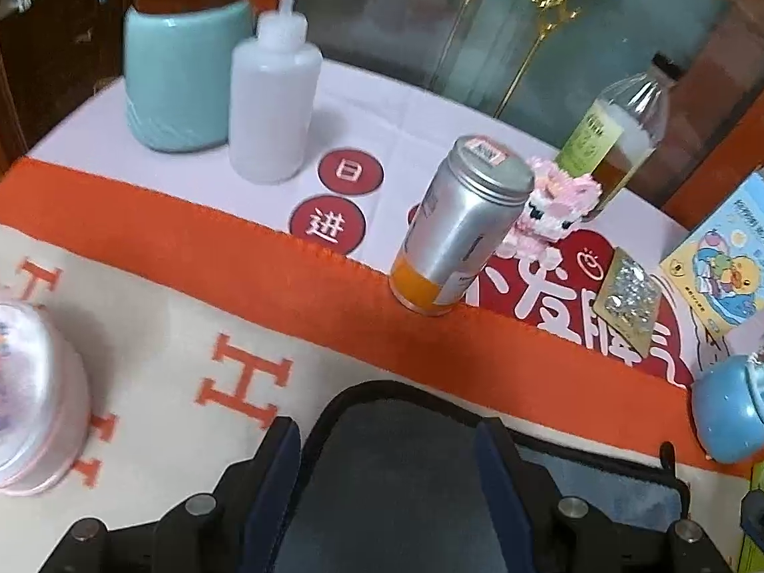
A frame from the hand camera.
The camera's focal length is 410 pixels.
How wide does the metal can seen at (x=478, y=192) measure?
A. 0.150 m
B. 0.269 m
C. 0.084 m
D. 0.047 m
D
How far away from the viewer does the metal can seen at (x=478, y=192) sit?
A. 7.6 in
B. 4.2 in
A
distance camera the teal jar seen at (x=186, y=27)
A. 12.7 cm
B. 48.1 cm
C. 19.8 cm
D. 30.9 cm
C
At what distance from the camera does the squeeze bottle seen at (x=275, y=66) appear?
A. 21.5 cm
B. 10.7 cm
A
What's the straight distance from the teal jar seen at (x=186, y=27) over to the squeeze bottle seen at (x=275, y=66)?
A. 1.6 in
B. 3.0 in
B
